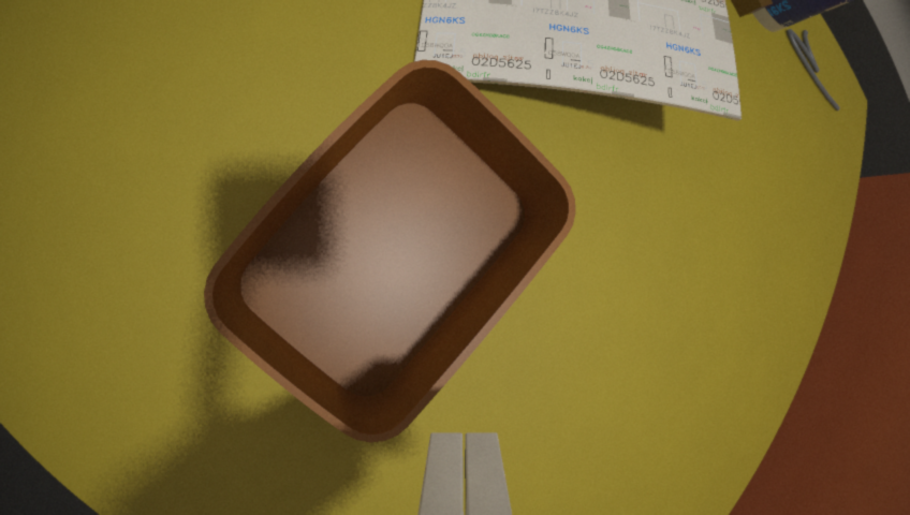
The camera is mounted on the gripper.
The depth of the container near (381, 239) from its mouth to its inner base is 4.2 cm.
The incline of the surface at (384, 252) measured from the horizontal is 0°.
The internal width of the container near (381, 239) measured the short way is 8.3 cm.
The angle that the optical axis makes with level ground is 75°.
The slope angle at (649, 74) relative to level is 20°.
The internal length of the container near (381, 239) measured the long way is 12.0 cm.
